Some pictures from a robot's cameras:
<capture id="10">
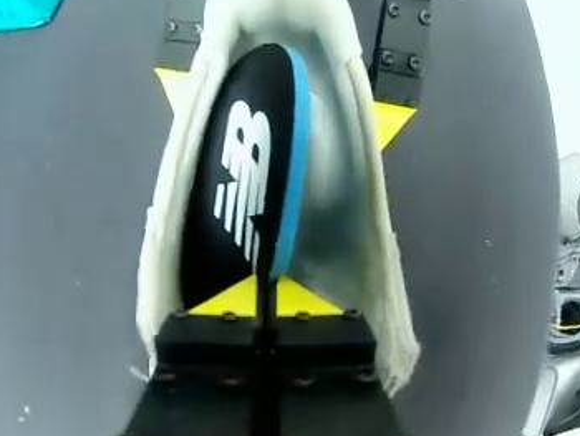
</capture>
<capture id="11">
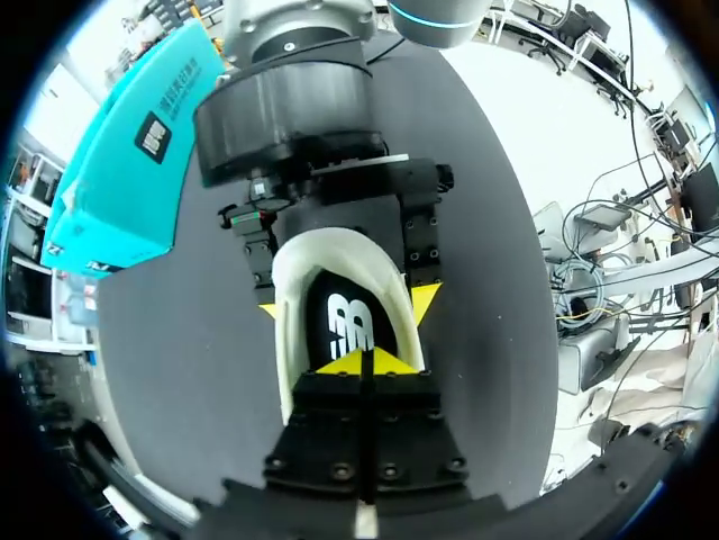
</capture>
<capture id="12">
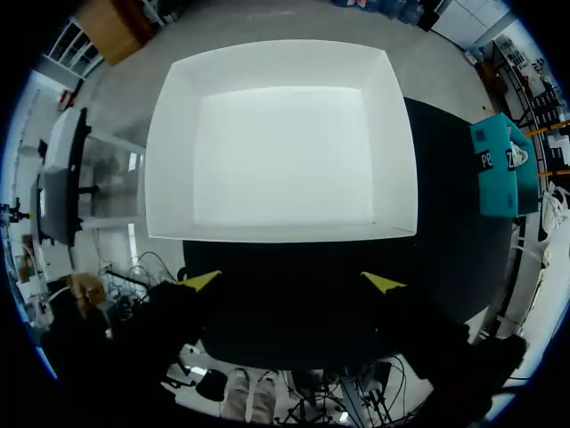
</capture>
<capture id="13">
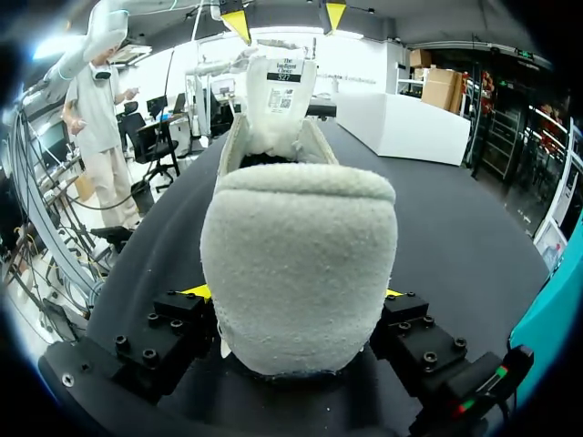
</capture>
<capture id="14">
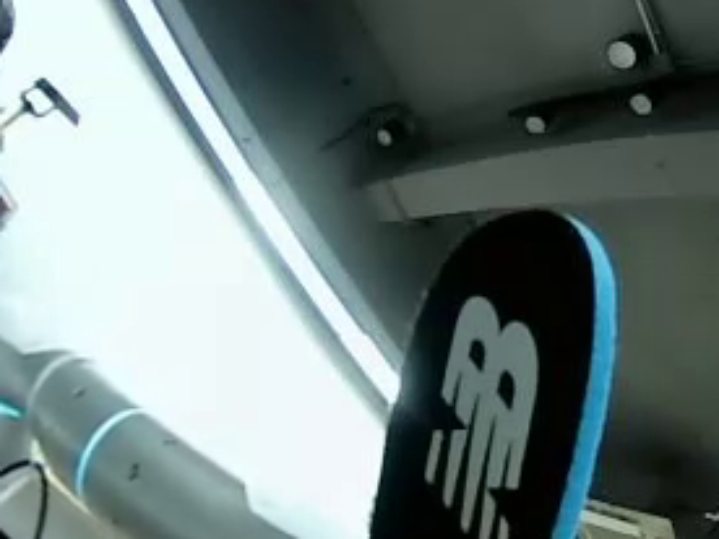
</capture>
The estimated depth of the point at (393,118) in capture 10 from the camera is 14 centimetres.
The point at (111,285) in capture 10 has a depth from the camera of 18 centimetres.
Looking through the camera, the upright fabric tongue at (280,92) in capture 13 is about 13 centimetres away.
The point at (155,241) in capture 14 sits 302 centimetres from the camera.
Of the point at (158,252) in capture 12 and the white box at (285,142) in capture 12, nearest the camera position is the white box at (285,142) in capture 12.
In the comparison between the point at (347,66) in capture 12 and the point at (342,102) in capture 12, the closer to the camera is the point at (347,66) in capture 12.
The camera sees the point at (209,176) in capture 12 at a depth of 35 centimetres.
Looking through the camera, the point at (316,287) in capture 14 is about 315 centimetres away.
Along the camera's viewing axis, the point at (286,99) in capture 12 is 34 centimetres out.
